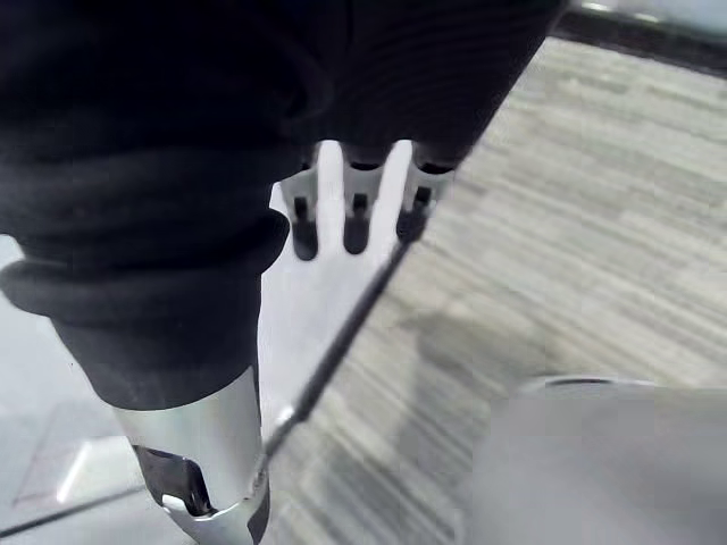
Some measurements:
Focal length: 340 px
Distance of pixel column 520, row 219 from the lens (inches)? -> 21.4 inches
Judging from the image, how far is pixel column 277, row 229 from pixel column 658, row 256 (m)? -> 0.583 meters
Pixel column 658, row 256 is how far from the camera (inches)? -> 18.1 inches
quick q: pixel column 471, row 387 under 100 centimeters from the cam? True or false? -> true
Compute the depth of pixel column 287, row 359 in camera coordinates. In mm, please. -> 537 millimeters
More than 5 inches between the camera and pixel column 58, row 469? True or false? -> true
